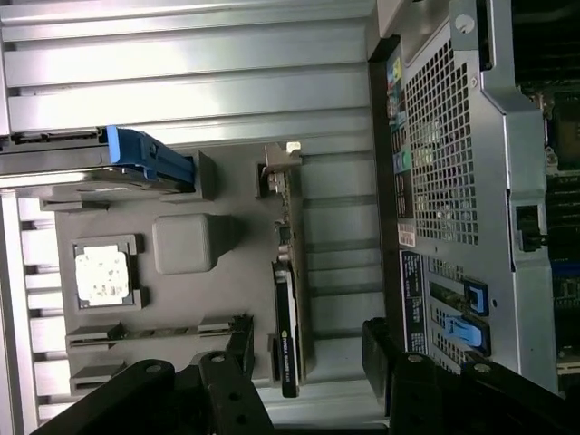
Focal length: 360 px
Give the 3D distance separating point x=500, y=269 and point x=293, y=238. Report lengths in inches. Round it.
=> Around 5 inches
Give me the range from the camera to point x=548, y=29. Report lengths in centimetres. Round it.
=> Around 30 centimetres
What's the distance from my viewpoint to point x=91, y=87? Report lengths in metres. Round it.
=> Around 0.32 metres
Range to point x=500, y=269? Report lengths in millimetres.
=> Around 160 millimetres
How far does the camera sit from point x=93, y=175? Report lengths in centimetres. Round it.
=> Around 17 centimetres
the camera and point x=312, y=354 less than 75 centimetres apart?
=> Yes
